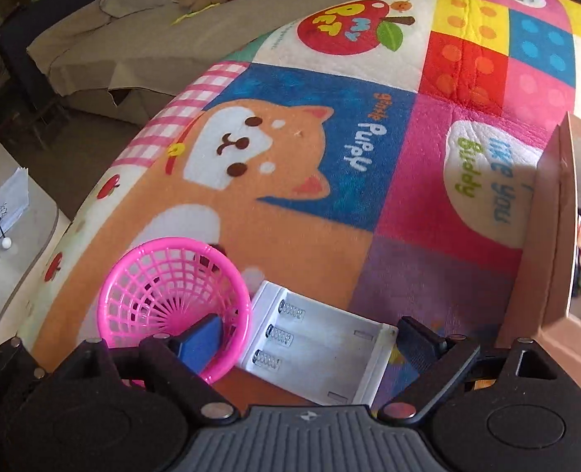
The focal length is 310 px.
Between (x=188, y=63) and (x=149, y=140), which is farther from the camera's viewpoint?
(x=188, y=63)

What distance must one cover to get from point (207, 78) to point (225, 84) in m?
0.033

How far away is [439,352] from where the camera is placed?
9.0 centimetres

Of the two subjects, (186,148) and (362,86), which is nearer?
(186,148)

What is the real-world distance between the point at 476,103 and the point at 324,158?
0.196 meters

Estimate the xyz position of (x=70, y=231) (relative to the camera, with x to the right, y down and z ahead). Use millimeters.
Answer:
(-204, -6, 234)

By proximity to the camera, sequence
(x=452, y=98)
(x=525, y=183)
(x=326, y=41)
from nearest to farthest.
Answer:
1. (x=525, y=183)
2. (x=452, y=98)
3. (x=326, y=41)

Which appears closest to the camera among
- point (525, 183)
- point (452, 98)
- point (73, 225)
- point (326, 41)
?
point (525, 183)

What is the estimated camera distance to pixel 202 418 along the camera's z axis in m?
0.053

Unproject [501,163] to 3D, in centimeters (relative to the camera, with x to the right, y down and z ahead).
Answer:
(18.4, -6.6, 22.0)

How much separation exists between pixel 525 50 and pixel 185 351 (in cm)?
43.8

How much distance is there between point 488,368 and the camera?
0.243 ft

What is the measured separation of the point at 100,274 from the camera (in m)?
0.195

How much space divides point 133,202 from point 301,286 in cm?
15.6

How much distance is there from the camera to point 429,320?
15.7 cm

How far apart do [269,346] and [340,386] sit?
3.7 centimetres

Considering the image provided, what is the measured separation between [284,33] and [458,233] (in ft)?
1.065

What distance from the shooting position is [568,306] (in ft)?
0.268

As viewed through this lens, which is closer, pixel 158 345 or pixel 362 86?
pixel 158 345

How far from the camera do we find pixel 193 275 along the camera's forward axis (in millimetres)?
146

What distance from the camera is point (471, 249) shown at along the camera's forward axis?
0.586ft

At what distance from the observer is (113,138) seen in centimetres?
123.3

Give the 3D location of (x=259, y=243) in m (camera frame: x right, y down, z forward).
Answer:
(-0.020, 0.005, 0.200)
